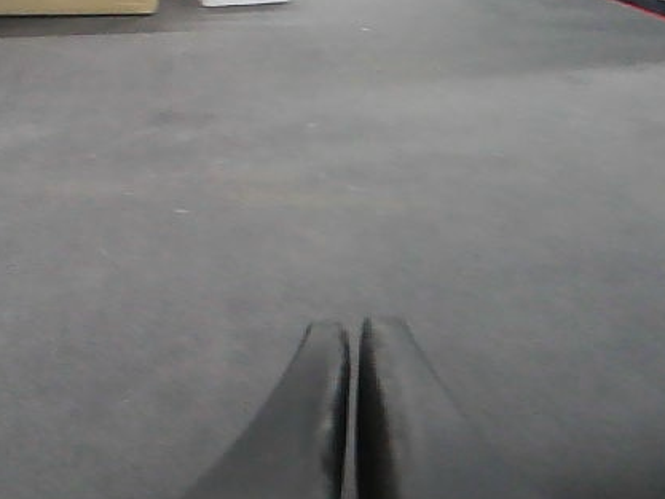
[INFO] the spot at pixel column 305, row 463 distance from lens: 3.2 inches
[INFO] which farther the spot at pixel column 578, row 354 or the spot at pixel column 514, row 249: the spot at pixel column 514, row 249
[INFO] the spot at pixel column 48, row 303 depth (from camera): 18.6 inches
